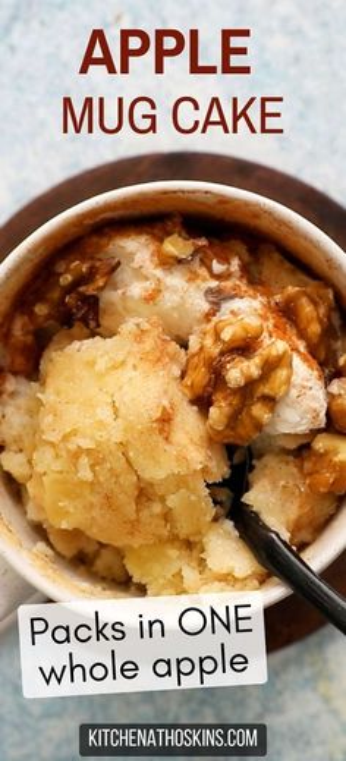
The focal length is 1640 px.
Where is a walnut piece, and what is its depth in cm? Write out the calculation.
Pixel: (238, 379)
Endpoints: (236, 443), (239, 317)
Size in pixels = √((239 − 236)² + (443 − 317)²) = 126 px
Physical size ≈ 2.9 cm
Depth = focal length × physical size / size in pixels = 1640 × 2.9 / 126 = 37.7 cm
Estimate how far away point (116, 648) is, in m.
0.43
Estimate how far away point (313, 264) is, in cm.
39.2
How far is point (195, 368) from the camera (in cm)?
37.8
